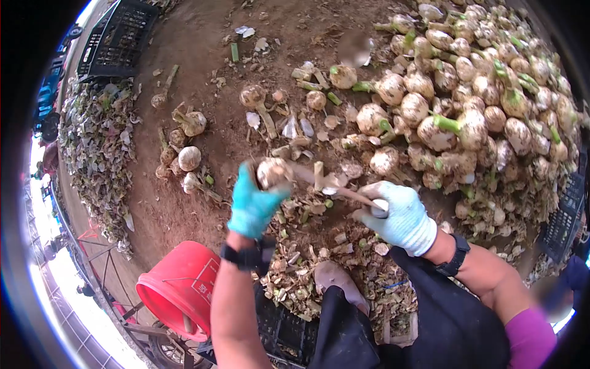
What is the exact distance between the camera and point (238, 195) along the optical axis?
0.260m

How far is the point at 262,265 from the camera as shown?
291 millimetres

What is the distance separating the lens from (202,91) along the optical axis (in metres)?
0.362

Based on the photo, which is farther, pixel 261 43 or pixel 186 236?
pixel 186 236

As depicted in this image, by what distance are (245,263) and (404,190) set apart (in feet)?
0.780

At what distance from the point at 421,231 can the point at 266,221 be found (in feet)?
0.674

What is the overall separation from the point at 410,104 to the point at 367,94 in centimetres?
10.7

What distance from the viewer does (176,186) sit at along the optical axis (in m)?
0.451

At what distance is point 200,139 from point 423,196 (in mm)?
544

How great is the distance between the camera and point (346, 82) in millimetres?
305

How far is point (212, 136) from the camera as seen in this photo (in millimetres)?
391

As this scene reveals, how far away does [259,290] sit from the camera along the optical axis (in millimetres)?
472

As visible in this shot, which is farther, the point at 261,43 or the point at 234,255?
the point at 261,43

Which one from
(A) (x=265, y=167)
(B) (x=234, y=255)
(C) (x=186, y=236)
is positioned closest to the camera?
(B) (x=234, y=255)

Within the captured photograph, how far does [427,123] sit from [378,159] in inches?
4.60

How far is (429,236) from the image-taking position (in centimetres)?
20.1

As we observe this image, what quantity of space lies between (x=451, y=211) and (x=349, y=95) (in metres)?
0.367

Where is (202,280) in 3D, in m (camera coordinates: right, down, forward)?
(-0.283, 0.233, 0.385)

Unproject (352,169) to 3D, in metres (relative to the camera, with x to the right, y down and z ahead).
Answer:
(0.079, -0.041, 0.369)

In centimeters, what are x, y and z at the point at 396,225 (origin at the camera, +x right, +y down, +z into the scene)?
(10.2, 4.3, 21.3)

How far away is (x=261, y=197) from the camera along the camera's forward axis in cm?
25.7

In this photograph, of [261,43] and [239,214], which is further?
[261,43]

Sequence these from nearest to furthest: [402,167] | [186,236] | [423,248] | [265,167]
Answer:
[423,248] → [265,167] → [402,167] → [186,236]
